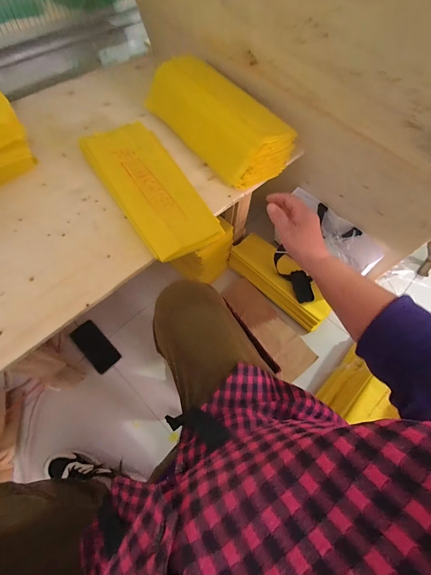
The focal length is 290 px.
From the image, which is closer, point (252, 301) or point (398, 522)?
point (398, 522)

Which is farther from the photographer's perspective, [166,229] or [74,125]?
[74,125]

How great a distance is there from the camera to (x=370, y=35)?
0.436 metres

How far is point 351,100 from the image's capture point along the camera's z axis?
1.782 feet

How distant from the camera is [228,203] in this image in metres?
0.648

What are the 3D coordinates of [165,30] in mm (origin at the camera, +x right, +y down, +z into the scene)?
(-141, -727, 813)

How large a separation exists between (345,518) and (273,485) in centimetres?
4.3

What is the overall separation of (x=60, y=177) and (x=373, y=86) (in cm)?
64.8

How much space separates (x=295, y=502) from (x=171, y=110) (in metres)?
0.793

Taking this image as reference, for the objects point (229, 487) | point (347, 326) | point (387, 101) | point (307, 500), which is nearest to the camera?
point (307, 500)

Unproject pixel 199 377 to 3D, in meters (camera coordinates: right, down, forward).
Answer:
(-0.024, 0.139, 0.444)

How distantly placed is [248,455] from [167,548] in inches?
3.18

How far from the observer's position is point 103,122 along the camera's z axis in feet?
2.482

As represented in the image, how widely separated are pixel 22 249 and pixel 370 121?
71.7cm

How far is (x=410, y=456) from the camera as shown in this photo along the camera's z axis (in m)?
0.155

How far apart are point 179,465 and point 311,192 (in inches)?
31.61

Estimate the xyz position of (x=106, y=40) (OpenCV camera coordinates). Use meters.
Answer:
(-0.357, -0.810, 0.943)

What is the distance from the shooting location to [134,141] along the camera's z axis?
660 millimetres

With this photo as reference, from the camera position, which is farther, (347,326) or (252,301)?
(252,301)

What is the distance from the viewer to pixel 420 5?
1.226ft

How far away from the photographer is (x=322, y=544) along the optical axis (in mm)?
157

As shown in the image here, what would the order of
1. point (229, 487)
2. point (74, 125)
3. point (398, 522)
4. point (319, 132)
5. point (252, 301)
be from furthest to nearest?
point (252, 301) > point (74, 125) > point (319, 132) > point (229, 487) > point (398, 522)

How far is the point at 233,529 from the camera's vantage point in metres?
0.179
